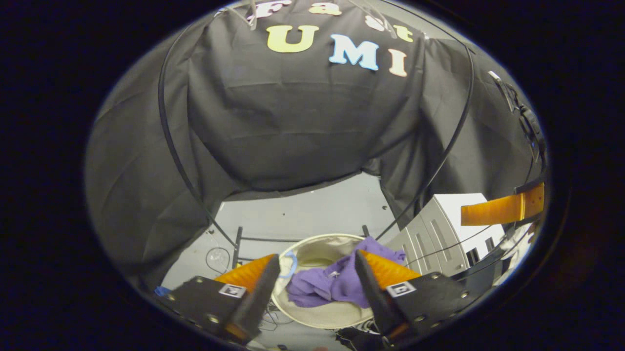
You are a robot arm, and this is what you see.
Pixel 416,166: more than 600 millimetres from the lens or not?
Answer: Yes
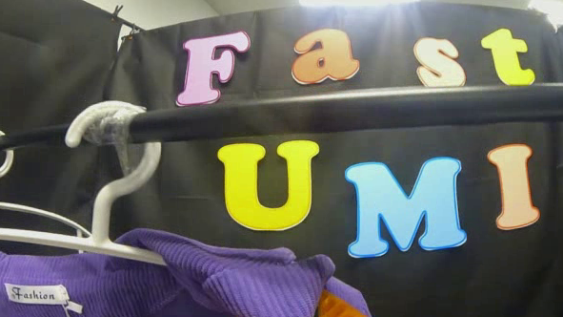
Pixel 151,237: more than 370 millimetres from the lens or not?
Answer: No
